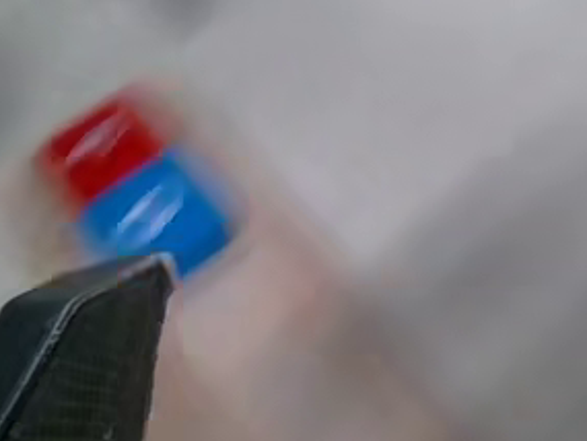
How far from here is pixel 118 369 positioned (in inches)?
3.37

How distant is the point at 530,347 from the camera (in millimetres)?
167

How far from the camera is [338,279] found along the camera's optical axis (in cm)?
19.3

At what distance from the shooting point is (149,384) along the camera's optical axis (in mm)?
97

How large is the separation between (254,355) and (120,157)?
2.79 inches

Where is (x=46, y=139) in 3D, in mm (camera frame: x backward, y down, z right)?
(-252, -24, -73)

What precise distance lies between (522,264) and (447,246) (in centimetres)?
1.9

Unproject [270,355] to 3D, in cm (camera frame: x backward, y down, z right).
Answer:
(-18.5, 3.1, -0.5)

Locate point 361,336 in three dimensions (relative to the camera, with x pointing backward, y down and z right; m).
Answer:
(-0.182, 0.026, 0.016)

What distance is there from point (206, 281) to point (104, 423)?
0.398 ft

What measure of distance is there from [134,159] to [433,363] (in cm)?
9.9

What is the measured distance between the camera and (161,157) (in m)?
0.220

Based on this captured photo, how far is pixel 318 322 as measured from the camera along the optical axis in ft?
0.614

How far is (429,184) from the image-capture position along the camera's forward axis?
0.203 metres

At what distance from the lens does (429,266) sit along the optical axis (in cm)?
18.9

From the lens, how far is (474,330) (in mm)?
175

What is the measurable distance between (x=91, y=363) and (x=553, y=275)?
0.124 m

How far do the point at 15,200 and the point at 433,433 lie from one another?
0.142 m
